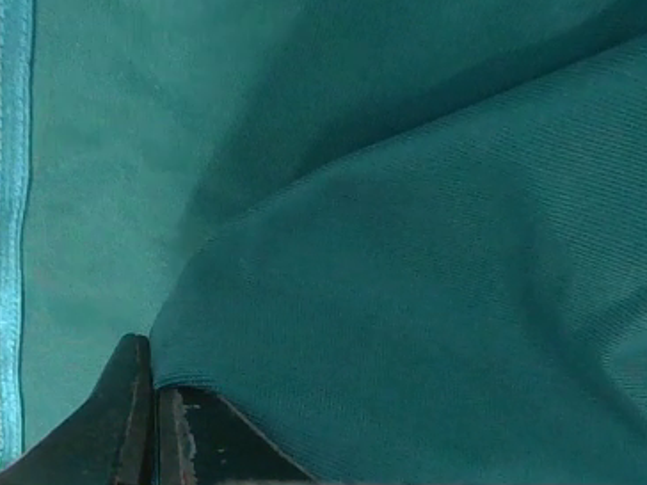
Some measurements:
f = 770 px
Guess how far the spot at pixel <171, 118> is from the lens. (in cm) Roughly is fine. Return JSON. Answer: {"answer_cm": 14}
Does the spot at pixel <112, 22> lie beyond 30 cm of the camera? Return JSON. Answer: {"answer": false}
If I'm looking through this camera, how far away is the spot at pixel <379, 0>? (in cm) Roughly is fine. Return JSON. Answer: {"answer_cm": 12}
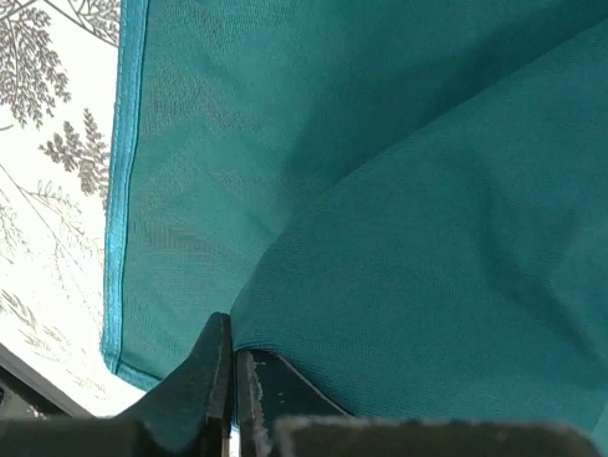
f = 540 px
Guess how far the spot at pixel <491, 16> is from the lens. (in cm) Roughly is fine. Return JSON. Answer: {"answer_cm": 13}
Does the spot at pixel <403, 372> lie beyond 30 cm of the camera? Return JSON. Answer: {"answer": false}
If I'm looking through this camera, how far away is the spot at pixel <19, 57>? (in cm) Roughly is fine. Return JSON. Answer: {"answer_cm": 18}
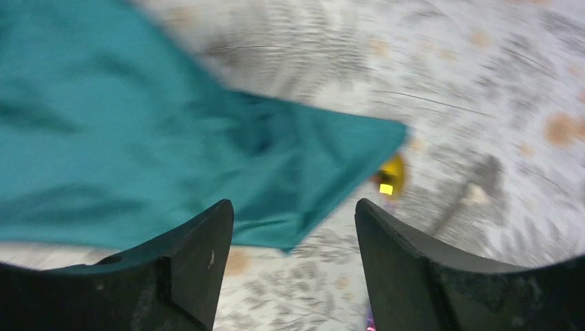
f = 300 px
Guess how far the spot at pixel <292, 172> is from the lens. (in cm) Roughly is fine. Return JSON. Answer: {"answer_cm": 29}
Does the spot at pixel <262, 121> lie beyond 20 cm of the camera? Return JSON. Answer: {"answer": true}
If I'm looking through this camera, how far away is the spot at pixel <164, 23>? (in cm) Roughly is fine. Return JSON. Answer: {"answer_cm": 25}
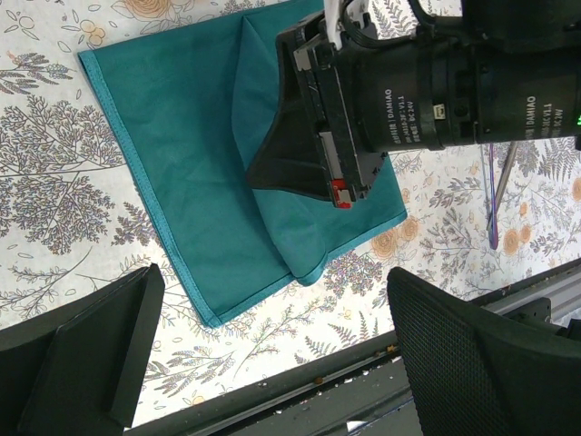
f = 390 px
Guess how far the spot at pixel <79, 142> is from the lens. (in cm) Roughly is fine. Return JSON. Answer: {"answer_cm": 27}
Does the spot at pixel <55, 382> lie beyond 5 cm of the camera? Return JSON. Answer: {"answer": true}
If I'm looking through this camera, how far away is the spot at pixel <443, 184>? (in cm) Roughly is fine. Return JSON. Answer: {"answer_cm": 49}
